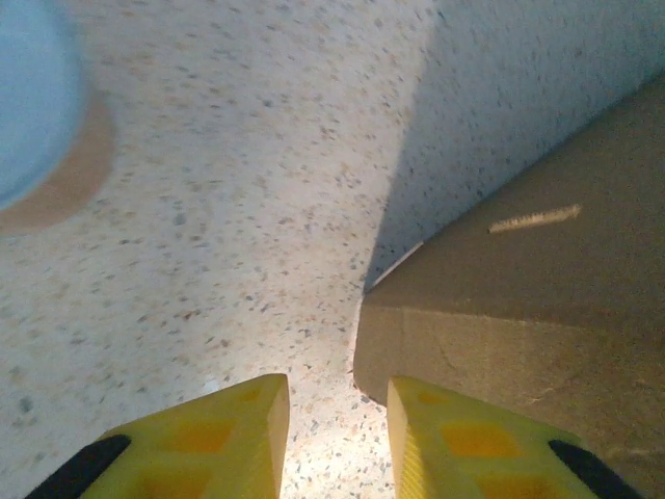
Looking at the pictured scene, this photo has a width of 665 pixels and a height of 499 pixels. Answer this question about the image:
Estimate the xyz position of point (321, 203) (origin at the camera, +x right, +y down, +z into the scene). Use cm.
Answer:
(-0.5, -2.1, 18.6)

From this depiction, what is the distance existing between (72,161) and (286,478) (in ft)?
0.502

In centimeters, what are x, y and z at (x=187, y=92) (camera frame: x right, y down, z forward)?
(-5.9, -6.4, 16.4)

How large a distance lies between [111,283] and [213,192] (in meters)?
0.052

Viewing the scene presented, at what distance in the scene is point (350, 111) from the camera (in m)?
0.191

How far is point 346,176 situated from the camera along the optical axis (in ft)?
0.624

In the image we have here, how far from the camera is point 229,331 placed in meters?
0.170

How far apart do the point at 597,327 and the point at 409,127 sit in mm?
146

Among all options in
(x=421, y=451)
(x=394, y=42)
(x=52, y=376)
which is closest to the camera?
(x=421, y=451)

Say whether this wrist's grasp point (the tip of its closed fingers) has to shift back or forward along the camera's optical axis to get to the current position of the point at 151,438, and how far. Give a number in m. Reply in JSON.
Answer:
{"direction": "back", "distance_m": 0.029}

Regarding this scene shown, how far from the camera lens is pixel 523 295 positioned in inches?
4.06

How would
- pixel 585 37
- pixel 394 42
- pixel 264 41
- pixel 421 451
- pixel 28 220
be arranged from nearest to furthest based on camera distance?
pixel 421 451 < pixel 28 220 < pixel 264 41 < pixel 394 42 < pixel 585 37

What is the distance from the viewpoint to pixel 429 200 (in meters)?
0.208

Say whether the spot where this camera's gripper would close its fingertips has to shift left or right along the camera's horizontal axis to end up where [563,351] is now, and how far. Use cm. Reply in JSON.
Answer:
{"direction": "right", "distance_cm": 4.9}

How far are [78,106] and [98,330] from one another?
89 millimetres

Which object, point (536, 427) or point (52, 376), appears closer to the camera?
point (536, 427)

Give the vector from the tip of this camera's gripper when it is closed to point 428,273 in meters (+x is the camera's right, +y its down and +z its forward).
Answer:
(0.037, -0.024, 0.067)

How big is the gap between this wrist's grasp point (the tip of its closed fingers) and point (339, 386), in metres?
0.100

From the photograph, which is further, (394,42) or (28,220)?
(394,42)

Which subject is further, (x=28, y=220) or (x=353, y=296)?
(x=353, y=296)

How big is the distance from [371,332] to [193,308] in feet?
0.247

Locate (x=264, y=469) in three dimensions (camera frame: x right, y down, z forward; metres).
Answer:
(-0.012, 0.037, 0.068)

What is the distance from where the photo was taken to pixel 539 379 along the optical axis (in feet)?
0.301

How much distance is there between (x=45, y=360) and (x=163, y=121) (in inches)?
3.93

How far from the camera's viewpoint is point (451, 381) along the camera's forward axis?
0.121 metres

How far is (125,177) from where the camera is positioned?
0.155 metres

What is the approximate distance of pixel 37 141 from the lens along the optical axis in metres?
0.094
